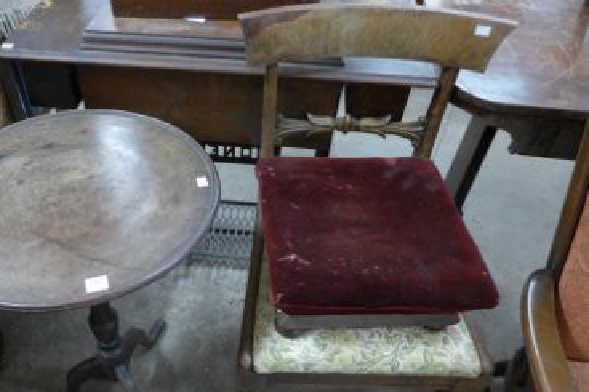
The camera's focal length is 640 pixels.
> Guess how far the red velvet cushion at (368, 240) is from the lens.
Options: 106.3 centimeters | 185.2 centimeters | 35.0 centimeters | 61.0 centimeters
106.3 centimeters
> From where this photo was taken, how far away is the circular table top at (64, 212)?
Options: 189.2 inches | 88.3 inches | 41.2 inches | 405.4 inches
41.2 inches
